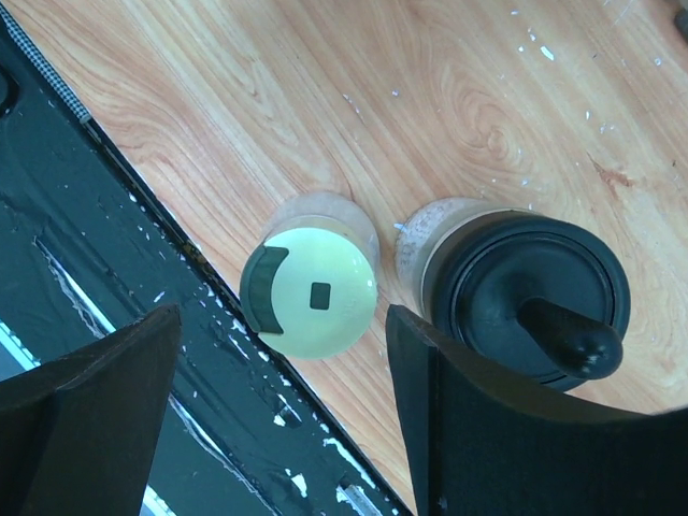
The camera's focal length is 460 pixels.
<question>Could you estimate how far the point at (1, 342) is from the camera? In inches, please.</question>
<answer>roughly 10.5in</answer>
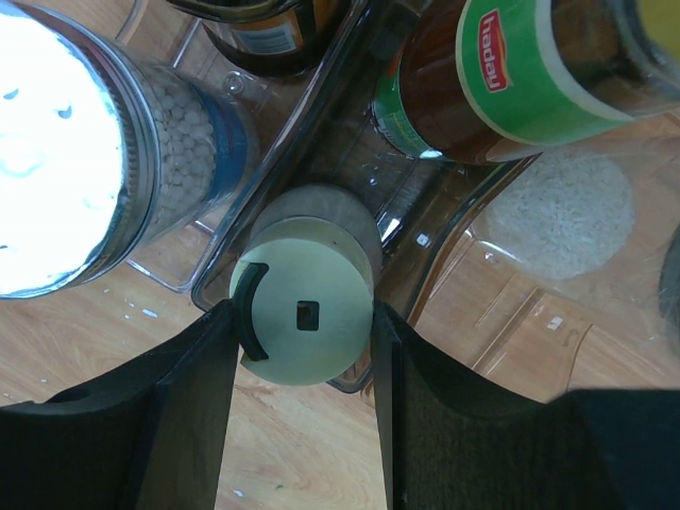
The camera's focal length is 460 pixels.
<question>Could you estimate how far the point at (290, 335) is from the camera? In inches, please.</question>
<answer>roughly 5.3in</answer>
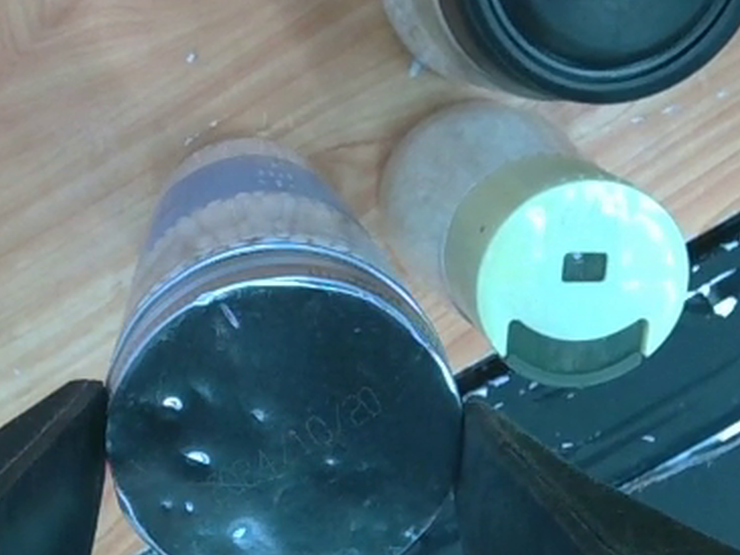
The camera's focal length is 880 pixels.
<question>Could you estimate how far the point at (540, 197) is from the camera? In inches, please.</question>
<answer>roughly 7.3in</answer>
